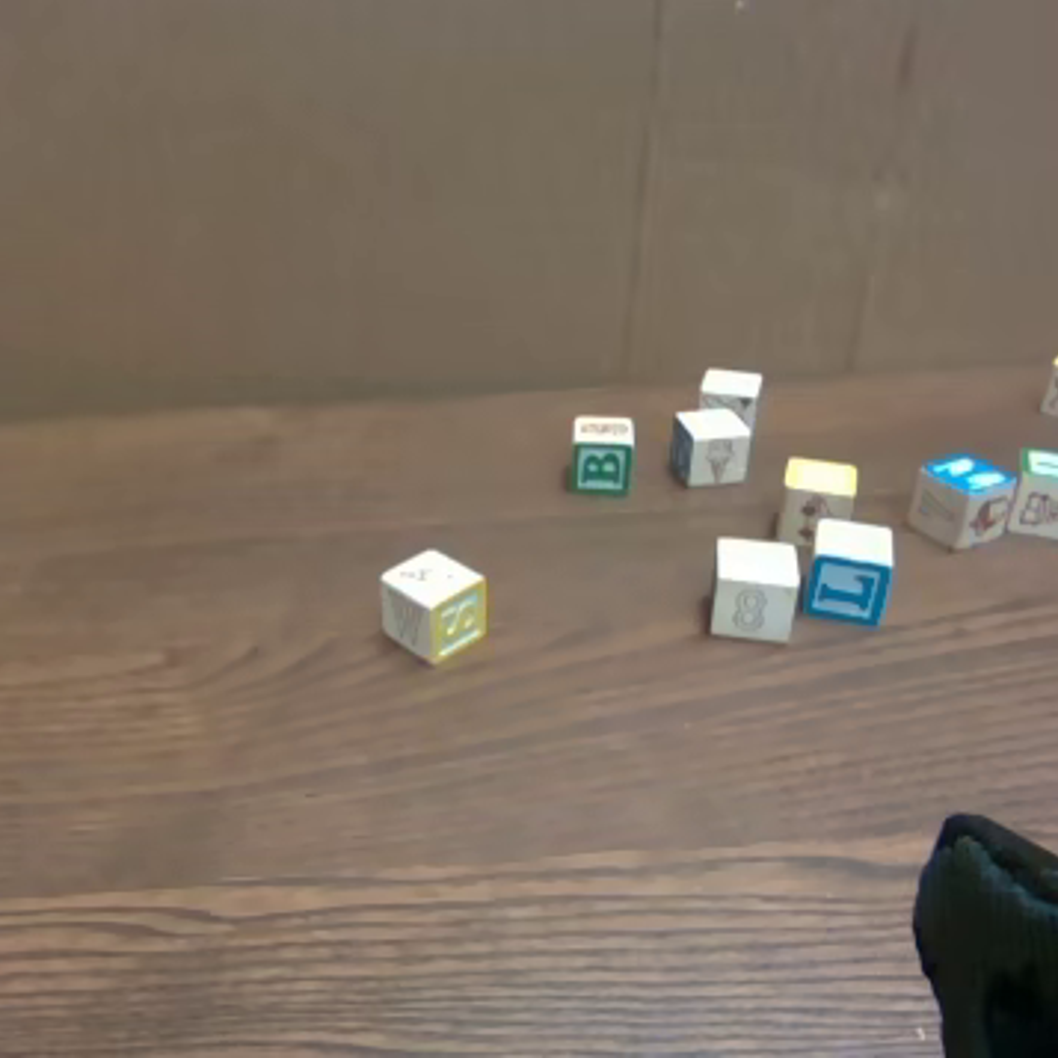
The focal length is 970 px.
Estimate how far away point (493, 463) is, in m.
0.53
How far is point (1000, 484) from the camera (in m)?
0.43
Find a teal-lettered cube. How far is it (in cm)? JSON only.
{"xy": [600, 434], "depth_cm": 48.7}
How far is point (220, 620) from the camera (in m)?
0.41
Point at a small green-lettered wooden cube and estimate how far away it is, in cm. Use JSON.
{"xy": [1056, 475], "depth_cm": 42.8}
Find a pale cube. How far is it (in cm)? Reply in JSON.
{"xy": [760, 567], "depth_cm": 38.0}
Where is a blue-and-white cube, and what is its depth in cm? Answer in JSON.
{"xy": [852, 570], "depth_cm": 38.1}
